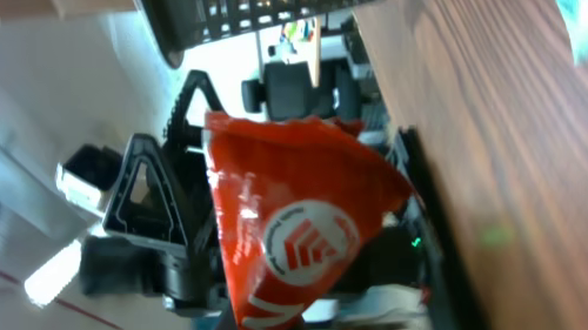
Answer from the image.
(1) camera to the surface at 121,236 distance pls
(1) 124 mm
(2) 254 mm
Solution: (2)
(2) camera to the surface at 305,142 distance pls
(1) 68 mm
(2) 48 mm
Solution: (1)
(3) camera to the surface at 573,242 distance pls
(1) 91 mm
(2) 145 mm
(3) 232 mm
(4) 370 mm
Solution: (3)
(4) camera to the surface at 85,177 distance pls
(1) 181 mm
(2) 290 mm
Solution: (2)
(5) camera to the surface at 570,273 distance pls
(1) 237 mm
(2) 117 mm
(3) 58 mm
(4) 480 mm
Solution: (1)
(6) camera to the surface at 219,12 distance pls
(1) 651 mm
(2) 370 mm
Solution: (2)
